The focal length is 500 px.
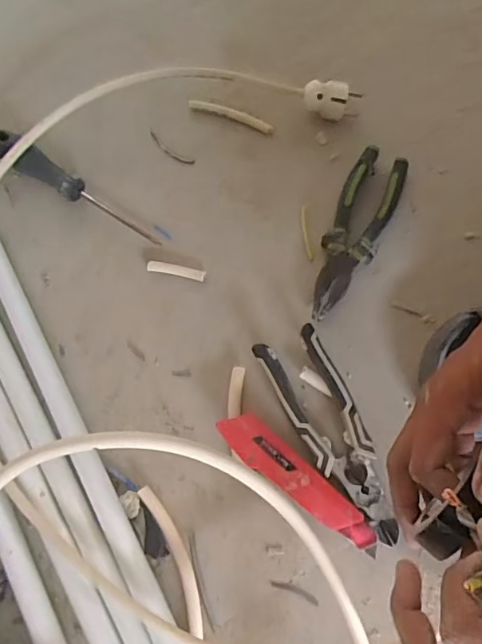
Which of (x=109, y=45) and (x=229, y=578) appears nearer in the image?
(x=229, y=578)

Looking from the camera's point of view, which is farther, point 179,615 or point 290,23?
point 290,23

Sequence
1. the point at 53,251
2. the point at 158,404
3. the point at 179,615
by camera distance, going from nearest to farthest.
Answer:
the point at 179,615 < the point at 158,404 < the point at 53,251

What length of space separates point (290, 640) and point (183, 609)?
8.6cm

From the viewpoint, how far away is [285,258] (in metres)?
0.48

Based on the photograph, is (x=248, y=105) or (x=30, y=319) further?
(x=248, y=105)

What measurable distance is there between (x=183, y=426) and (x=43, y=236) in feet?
0.74

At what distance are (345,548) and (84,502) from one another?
21.4 centimetres

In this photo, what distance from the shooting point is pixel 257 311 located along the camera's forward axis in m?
0.46

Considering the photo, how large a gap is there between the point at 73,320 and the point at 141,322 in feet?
0.20

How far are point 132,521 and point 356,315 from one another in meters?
0.27

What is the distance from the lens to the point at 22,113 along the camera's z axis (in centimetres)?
54.2

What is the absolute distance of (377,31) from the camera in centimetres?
57.3

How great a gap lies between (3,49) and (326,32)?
35.7cm

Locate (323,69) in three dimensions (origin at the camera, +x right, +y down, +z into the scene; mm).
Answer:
(92, -278, 563)

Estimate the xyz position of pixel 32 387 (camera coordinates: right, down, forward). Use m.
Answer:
(-0.178, 0.056, 0.428)

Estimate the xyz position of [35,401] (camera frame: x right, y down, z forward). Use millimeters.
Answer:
(-173, 67, 422)

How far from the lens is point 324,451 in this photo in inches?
15.88

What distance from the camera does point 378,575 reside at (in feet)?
1.28

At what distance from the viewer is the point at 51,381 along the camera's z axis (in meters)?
0.43

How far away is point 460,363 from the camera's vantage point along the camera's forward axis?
28.1 cm

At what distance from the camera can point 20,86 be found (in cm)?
55.7

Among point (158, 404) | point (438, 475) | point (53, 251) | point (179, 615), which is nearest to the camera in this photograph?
point (438, 475)
